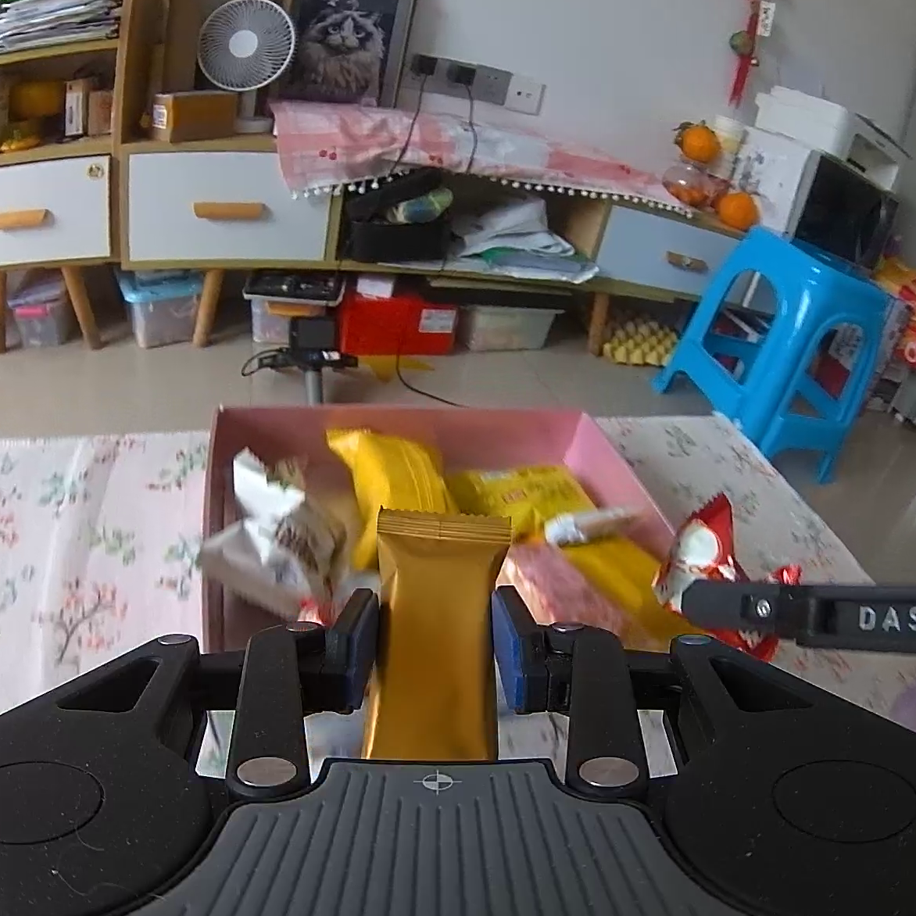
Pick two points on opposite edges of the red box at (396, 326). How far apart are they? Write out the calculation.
Actual size ~ 12.1 cm
Opposite edges: (396, 355), (398, 295)
Apparent size = sqrt((398 - 396)**2 + (355 - 295)**2) = 60 px
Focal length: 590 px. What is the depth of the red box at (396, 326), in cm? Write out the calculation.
Distance from the camera = focal length * actual size / apparent size = 590 * 12.1 / 60 = 119.0 cm
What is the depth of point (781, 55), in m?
1.109
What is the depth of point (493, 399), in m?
1.113
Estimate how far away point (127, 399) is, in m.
0.910
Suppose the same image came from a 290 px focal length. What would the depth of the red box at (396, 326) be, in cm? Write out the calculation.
Distance from the camera = focal length * actual size / apparent size = 290 * 12.1 / 60 = 58.5 cm
